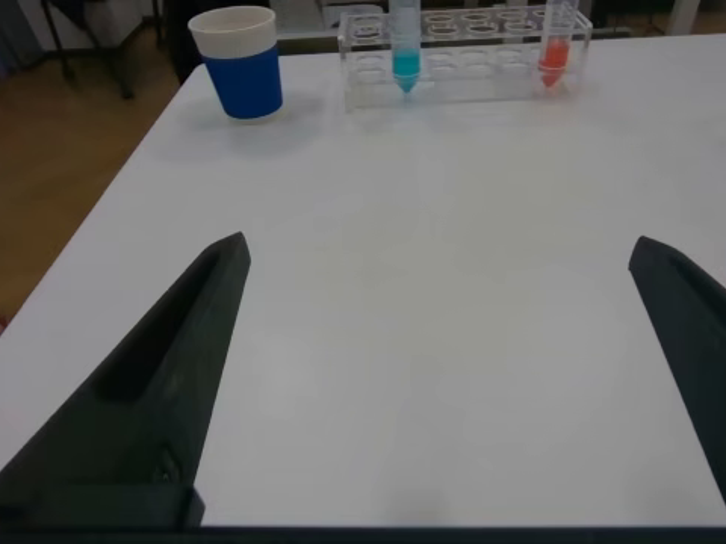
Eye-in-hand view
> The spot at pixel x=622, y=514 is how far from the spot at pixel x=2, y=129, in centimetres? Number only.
276.1
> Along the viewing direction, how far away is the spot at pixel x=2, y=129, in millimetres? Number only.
2258
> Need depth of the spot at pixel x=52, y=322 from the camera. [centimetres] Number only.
32.1
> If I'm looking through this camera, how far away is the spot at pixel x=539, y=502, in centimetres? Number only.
21.2
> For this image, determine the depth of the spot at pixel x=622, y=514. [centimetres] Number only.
20.4
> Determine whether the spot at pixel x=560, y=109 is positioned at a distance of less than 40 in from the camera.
yes
